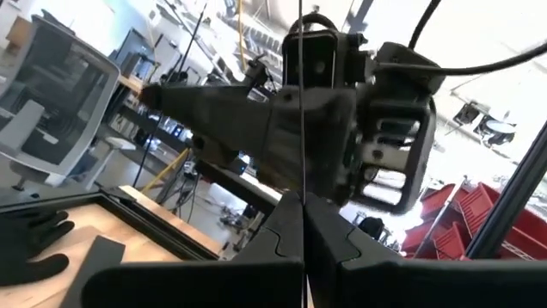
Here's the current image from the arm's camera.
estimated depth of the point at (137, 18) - 4.04 meters
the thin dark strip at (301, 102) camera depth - 0.14 meters
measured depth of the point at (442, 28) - 2.85 meters
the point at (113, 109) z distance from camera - 2.92 meters
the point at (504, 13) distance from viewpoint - 2.39 meters
